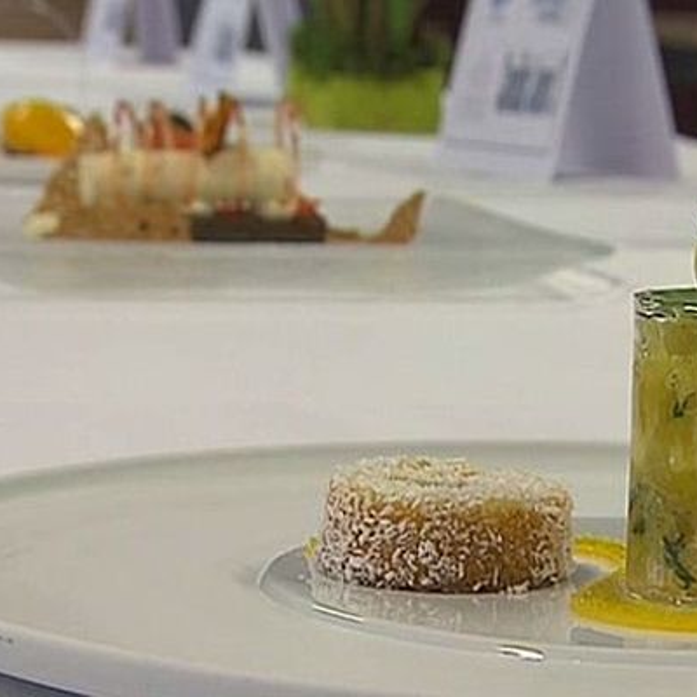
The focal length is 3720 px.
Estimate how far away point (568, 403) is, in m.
1.225
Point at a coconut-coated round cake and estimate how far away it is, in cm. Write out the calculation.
Location: (441, 527)
Opposite edges: (323, 523), (570, 530)
Apparent size = sqrt((570 - 323)^2 + (530 - 523)^2) = 247 px
Actual size ≈ 5.8 cm
Distance from the camera = focal length * actual size / apparent size = 3720 * 5.8 / 247 = 87.4 cm
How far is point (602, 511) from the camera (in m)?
0.981
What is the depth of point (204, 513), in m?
0.954
